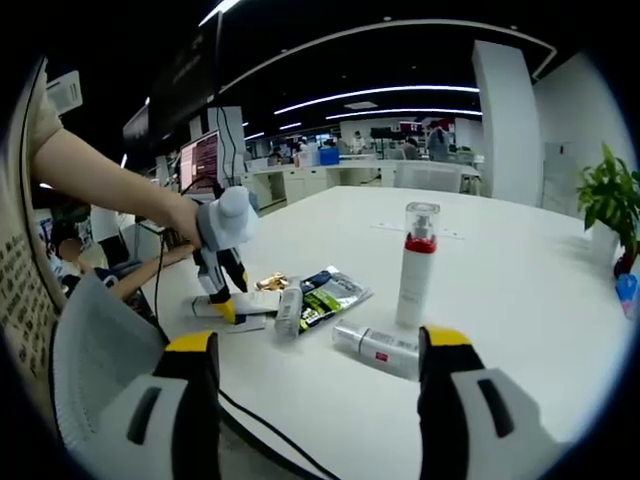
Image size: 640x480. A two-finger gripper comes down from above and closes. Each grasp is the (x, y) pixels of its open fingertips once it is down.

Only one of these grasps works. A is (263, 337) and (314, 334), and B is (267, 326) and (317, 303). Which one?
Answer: B

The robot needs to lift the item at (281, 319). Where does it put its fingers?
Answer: [[271, 305], [318, 309]]

